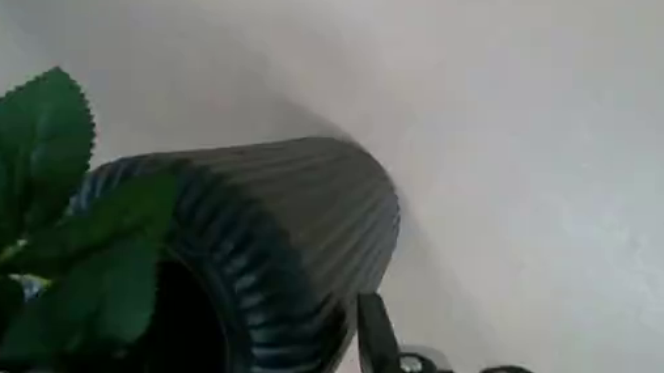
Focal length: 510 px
how far r the fingers from the black vase seen at <287, 229>
Use cm. Roughly is fine. Answer: 3
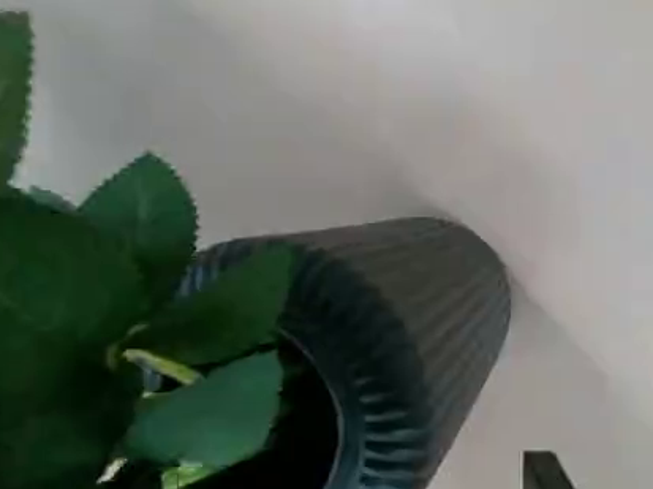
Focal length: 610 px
how far r the fingers from the black vase seen at <396, 322>
Use cm. Roughly is fine. Answer: 5
